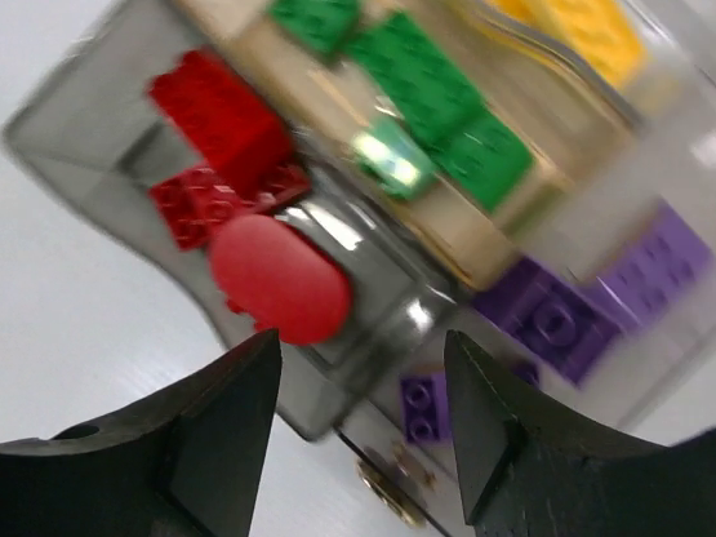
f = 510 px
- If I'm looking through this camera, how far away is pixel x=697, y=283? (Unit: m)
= 0.234
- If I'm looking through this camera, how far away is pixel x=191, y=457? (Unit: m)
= 0.082
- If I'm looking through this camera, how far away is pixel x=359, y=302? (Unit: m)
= 0.242
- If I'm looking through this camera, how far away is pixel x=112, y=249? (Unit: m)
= 0.250
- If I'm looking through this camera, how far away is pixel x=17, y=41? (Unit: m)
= 0.248
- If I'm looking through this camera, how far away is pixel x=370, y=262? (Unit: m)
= 0.241
